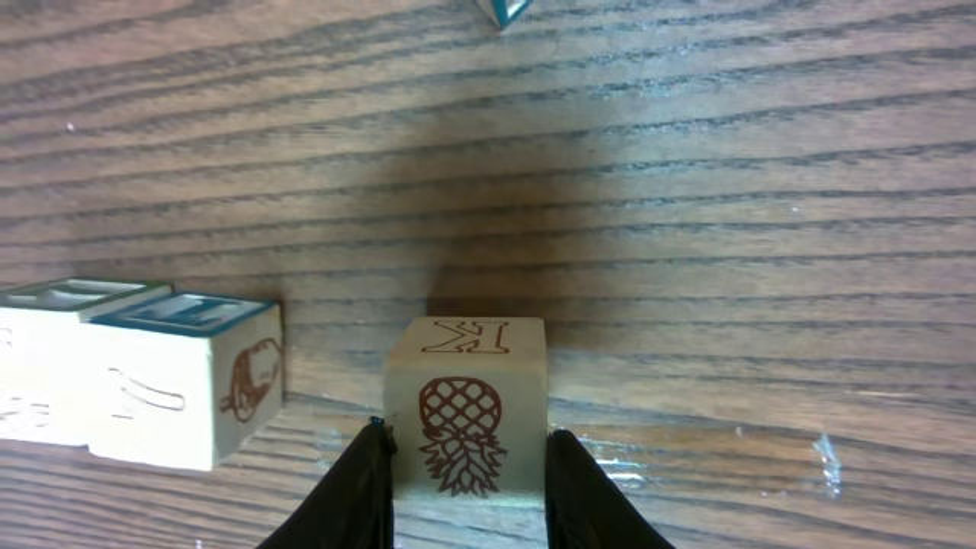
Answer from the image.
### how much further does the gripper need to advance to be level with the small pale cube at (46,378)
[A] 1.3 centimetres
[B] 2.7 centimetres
[A]

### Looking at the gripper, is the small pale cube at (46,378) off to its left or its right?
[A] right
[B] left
[B]

